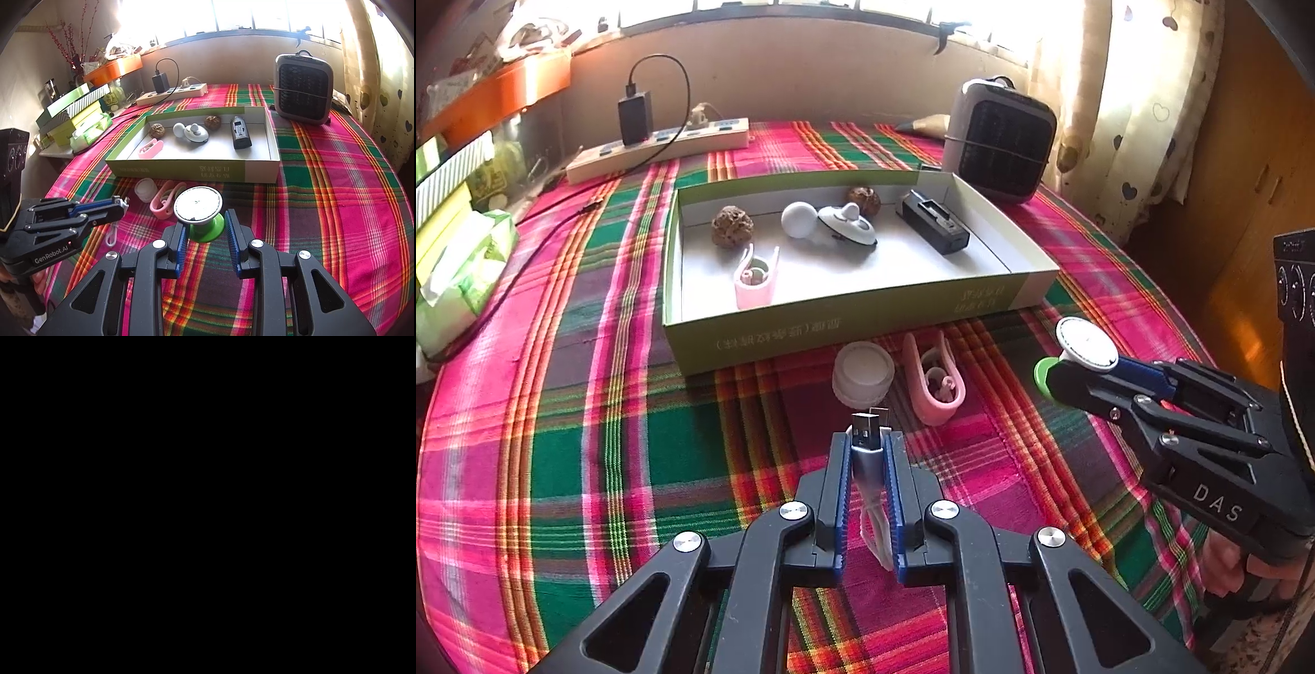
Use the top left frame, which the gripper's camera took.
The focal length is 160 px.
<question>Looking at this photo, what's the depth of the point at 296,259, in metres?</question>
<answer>0.063 metres</answer>
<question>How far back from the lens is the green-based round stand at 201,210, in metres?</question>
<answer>0.102 metres</answer>
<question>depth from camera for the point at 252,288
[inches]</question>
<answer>4.1 inches</answer>
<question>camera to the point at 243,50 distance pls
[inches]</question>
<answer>17.9 inches</answer>
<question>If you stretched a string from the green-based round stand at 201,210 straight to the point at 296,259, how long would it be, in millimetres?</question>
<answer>65 millimetres</answer>
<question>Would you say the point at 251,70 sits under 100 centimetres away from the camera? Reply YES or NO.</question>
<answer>YES</answer>
